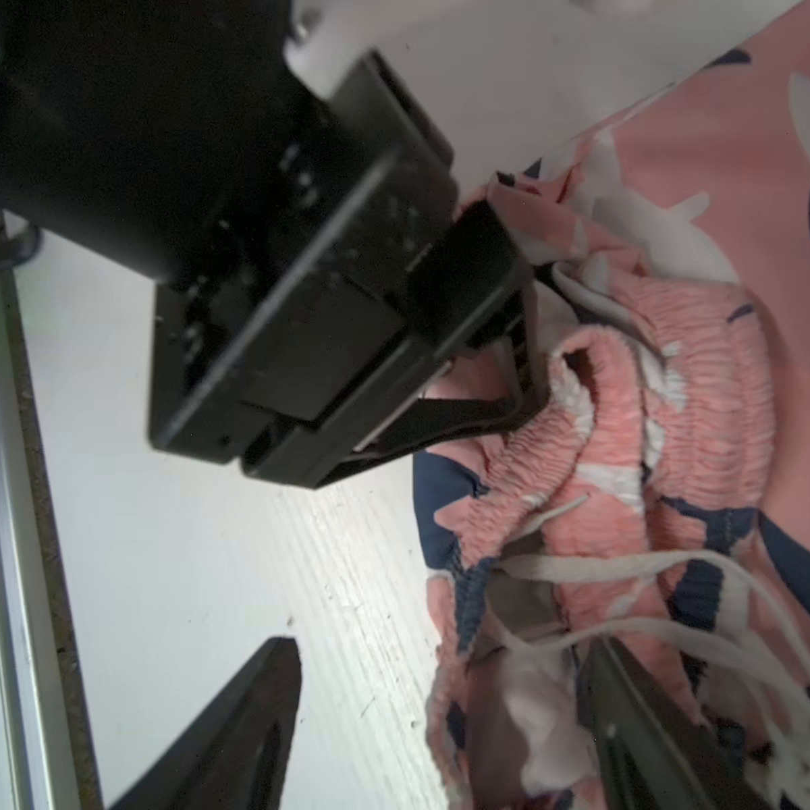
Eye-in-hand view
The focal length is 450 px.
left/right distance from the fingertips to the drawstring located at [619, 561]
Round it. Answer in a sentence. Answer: Compared with the fingertips, the drawstring located at [619, 561] sits off to the side by 5 cm to the right.
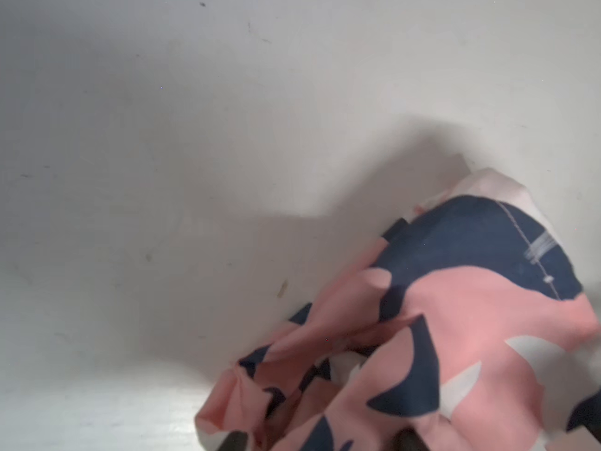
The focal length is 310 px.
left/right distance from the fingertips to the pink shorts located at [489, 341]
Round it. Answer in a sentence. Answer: Compared with the fingertips, the pink shorts located at [489, 341] sits off to the side by 7 cm to the right.
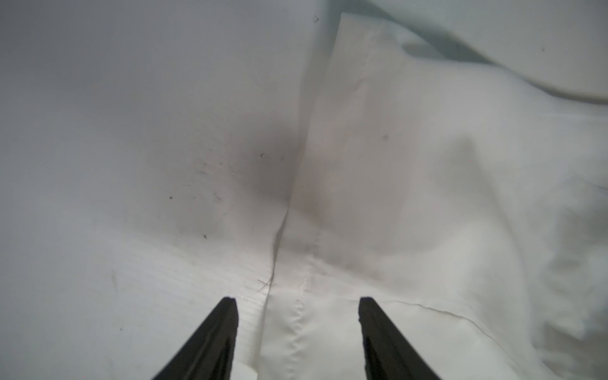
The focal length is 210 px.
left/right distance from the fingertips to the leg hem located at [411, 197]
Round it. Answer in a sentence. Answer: Compared with the fingertips, the leg hem located at [411, 197] sits off to the side by 7 cm to the right.
